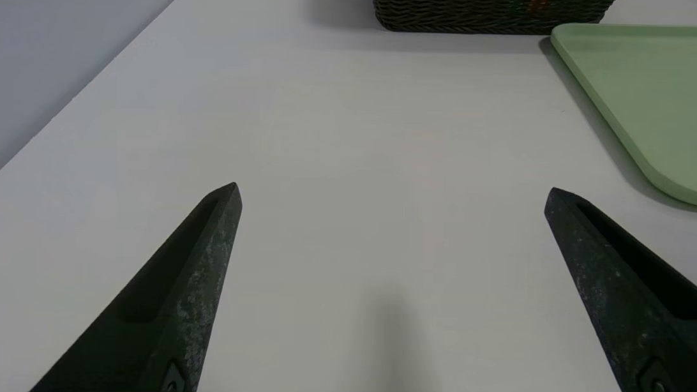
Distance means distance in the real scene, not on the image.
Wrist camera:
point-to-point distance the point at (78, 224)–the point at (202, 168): 7.8 cm.
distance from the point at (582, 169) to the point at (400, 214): 13.2 cm.
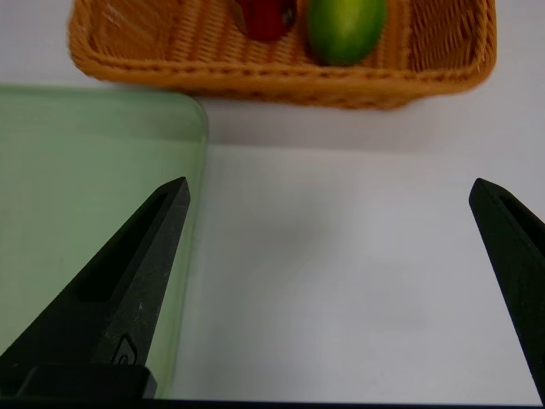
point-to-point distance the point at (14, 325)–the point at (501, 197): 35.0 cm.
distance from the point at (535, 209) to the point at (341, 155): 16.7 cm.
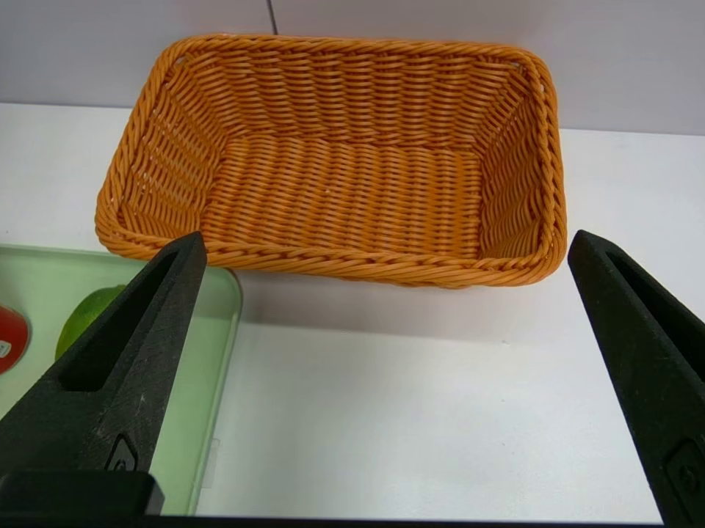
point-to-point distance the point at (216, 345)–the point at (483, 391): 19.4 cm.
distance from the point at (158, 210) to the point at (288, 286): 11.1 cm.
